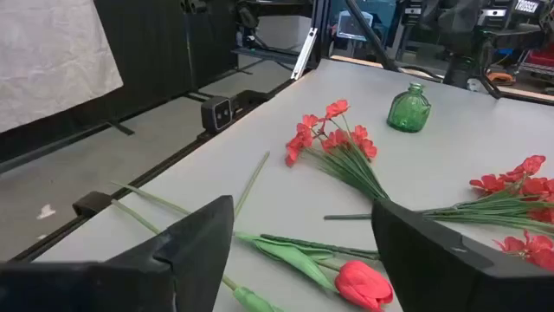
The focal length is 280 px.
At a constant speed, which of the long green leaf at pixel (283, 250) or the stem at pixel (262, 161) would the camera reach later if heading straight for it?
Answer:
the stem
Relative to the stem at pixel (262, 161), does the long green leaf at pixel (283, 250) belong to the background or the foreground of the shot?
Answer:
the foreground
Turn the image a quarter turn anticlockwise: which of the stem at pixel (262, 161) or the long green leaf at pixel (283, 250) is then nearer the left-hand edge?
Answer:
the stem
